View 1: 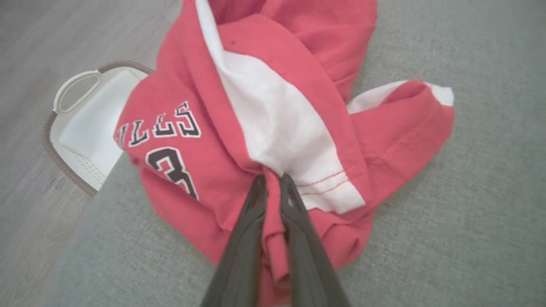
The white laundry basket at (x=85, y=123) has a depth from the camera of 43.0 cm.
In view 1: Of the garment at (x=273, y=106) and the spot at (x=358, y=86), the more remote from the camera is the spot at (x=358, y=86).
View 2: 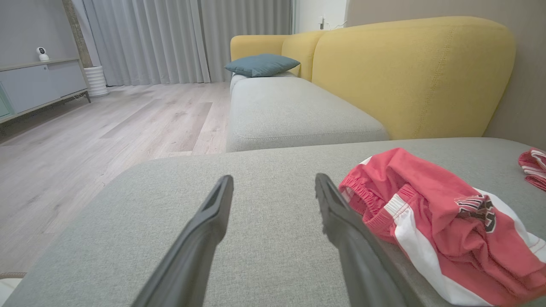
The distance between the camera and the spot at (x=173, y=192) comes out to 35.0 cm.
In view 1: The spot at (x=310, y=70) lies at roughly 9.5 cm from the camera.
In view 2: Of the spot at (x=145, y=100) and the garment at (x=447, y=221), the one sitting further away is the spot at (x=145, y=100).
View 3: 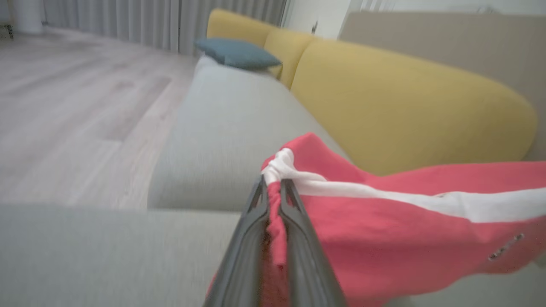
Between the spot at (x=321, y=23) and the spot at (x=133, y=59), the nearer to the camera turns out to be the spot at (x=321, y=23).
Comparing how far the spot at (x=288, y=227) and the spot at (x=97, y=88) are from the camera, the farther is the spot at (x=97, y=88).
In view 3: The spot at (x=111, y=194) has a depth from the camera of 72.8 cm.
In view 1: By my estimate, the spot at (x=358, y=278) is 9.6 cm from the camera.
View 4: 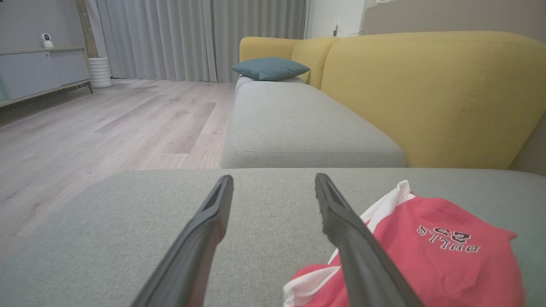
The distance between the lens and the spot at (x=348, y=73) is 111.2 cm.
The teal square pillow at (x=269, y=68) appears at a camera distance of 156.1 cm.
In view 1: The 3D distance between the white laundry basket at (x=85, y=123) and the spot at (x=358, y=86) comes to 54.5 cm.
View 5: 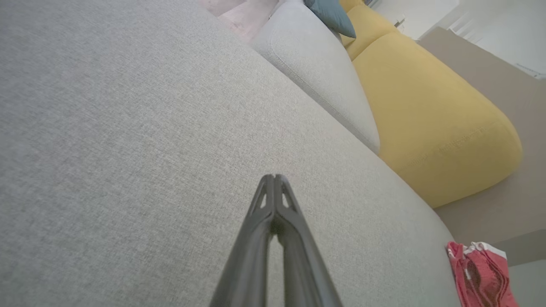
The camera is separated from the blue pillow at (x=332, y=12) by 145.4 cm.
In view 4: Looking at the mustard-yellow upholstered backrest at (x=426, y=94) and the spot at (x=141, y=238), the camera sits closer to the spot at (x=141, y=238).
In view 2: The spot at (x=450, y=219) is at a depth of 18.9 cm.
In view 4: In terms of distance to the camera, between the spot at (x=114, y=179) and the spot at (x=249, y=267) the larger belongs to the spot at (x=114, y=179).
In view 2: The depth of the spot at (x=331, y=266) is 22.9 cm.
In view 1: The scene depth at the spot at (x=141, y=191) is 12.4 cm.
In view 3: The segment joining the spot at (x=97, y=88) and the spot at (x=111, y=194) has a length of 109.7 cm.
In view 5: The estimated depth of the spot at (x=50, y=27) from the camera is 16.0 cm.
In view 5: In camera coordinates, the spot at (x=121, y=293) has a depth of 11.5 cm.
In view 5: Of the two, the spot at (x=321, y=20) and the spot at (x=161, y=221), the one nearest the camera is the spot at (x=161, y=221).
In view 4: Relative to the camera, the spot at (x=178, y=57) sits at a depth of 325.7 cm.
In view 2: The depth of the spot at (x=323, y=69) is 136.4 cm.
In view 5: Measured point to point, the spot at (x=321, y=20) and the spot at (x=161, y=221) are 170.8 cm apart.
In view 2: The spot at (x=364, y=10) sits 138.4 cm from the camera.
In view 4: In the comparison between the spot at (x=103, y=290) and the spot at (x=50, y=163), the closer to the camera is the spot at (x=103, y=290).
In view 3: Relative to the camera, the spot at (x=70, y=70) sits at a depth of 149.1 cm.
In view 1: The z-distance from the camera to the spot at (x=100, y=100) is 43.8 cm.
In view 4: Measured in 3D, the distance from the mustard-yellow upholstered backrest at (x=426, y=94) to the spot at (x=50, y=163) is 169.9 cm.
